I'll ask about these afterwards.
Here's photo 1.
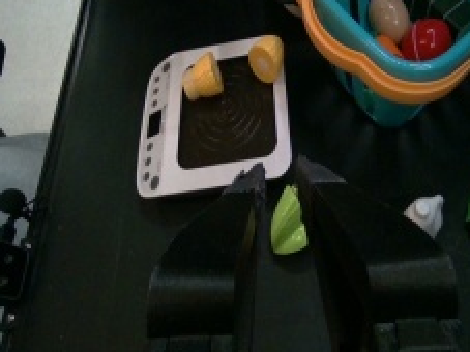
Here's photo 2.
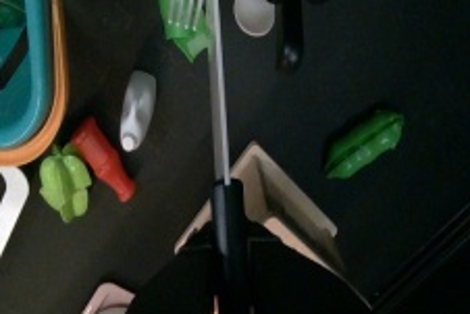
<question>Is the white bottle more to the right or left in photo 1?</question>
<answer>Right</answer>
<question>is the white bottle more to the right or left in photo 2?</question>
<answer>Left</answer>
